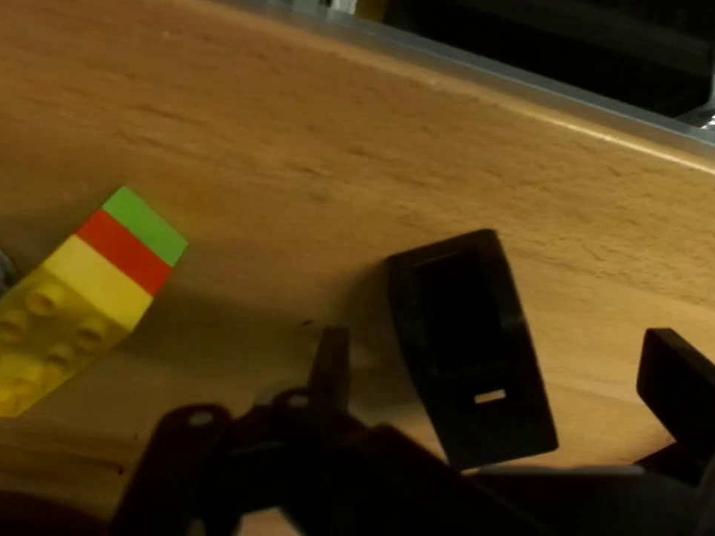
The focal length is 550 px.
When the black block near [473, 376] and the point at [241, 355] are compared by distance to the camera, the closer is the black block near [473, 376].
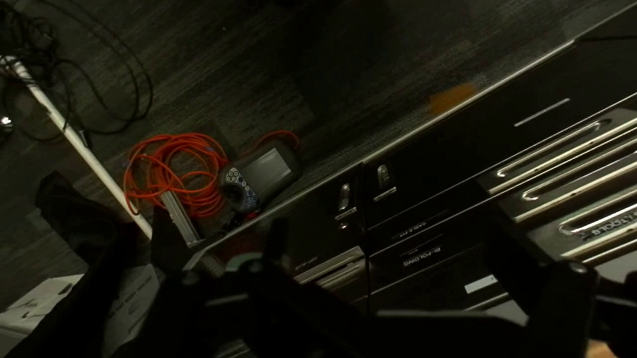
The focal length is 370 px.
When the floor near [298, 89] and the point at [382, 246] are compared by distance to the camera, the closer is the point at [382, 246].
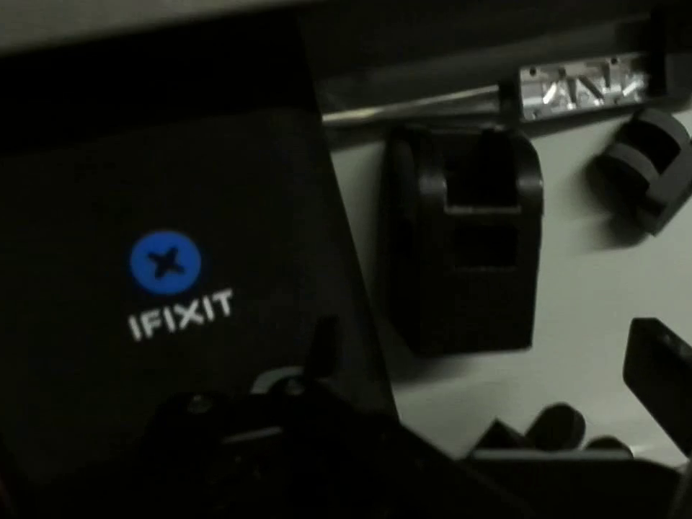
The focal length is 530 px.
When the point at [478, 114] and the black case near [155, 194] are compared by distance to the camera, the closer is the black case near [155, 194].
